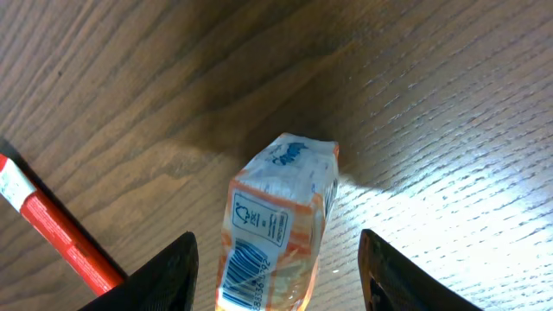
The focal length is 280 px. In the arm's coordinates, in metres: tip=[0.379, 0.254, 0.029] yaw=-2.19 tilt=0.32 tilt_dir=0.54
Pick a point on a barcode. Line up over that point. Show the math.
Barcode: pixel (248, 263)
Going straight down, the gripper lands at: (273, 257)
Gap right in the image ≈ -0.003 m
Gap up in the image ≈ 0.008 m (measured in the arm's xy plane; from this camera angle, the point appears below the landing spot)
Image right, in the arm's axes = (cos(yaw), sin(yaw)) = (cos(-2.19), sin(-2.19)) = (-0.580, -0.814)
Image up, in the arm's axes = (-sin(yaw), cos(yaw)) = (0.814, -0.580)
Move = gap right · image right + gap up · image up = -0.003 · (-0.580, -0.814) + 0.008 · (0.814, -0.580) = (0.008, -0.002) m
Goal = tip + move = (0.379, 0.254) + (0.008, -0.002) = (0.387, 0.252) m
Length of the move = √(0.008² + (-0.002)²) = 0.008 m
Lined up already (within 0.02 m)? 0.008 < 0.02, so yes
